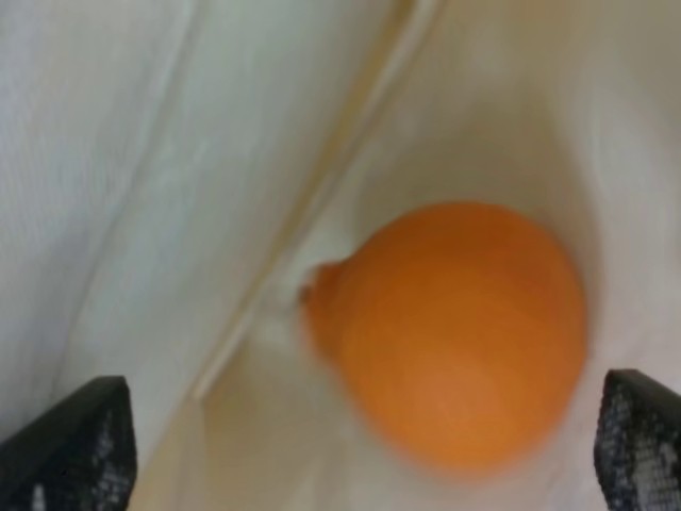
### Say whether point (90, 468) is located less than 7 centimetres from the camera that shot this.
Nope

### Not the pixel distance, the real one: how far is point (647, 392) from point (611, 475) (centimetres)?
2.2 centimetres

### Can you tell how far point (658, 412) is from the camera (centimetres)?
10.7 centimetres

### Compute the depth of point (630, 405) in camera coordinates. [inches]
4.6 inches

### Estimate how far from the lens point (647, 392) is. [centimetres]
11.1 centimetres

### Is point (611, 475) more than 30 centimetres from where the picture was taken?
Nope

